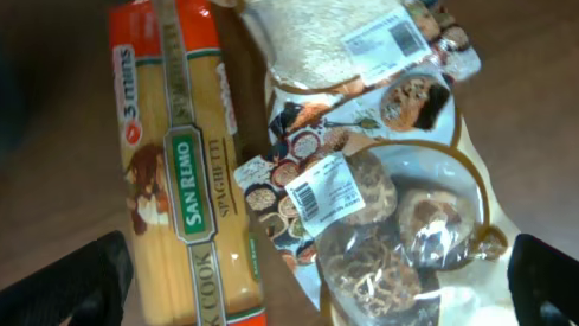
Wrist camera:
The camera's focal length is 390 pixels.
**Question:** How much more must the gripper move forward for its fingers to be level with the white label at x=322, y=191? A rough figure will do.
**Answer:** 14 cm

